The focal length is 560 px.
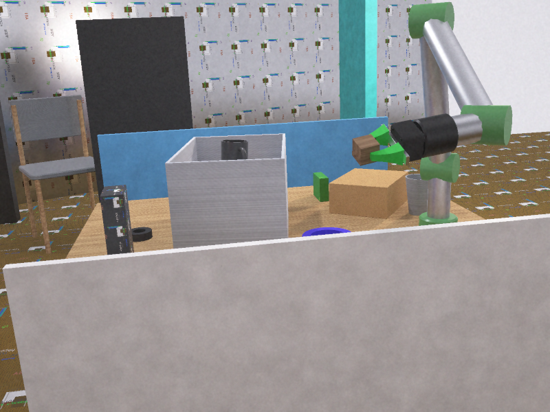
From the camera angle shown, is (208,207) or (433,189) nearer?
(208,207)

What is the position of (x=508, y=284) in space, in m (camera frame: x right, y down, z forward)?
(0.450, 0.152, 1.075)

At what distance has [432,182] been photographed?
1.339 meters

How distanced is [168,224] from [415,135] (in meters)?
0.812

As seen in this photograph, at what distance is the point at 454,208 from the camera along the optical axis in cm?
155.6

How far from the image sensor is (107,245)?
1.106 meters

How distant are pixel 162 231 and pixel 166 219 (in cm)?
11.4

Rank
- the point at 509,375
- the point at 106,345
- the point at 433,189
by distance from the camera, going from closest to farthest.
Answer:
the point at 106,345 → the point at 509,375 → the point at 433,189

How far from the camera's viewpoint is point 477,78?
103.4 centimetres

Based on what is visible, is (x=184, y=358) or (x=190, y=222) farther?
(x=190, y=222)

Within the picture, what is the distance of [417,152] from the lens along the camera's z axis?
3.136 ft

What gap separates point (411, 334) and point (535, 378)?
303 mm

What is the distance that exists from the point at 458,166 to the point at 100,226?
95.8 cm

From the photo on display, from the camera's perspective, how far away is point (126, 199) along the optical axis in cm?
113.5

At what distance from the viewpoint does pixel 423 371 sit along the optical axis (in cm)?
109.6

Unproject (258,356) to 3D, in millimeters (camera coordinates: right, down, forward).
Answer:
(-30, 277, 1029)

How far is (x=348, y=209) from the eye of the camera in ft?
5.028

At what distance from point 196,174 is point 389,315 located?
19.83 inches

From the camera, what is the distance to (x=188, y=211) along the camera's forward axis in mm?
1241

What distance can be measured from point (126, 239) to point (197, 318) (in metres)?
0.240

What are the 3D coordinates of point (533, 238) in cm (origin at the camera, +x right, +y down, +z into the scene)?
(49.1, 6.2, 105.8)

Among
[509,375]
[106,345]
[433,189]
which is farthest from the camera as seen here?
[433,189]
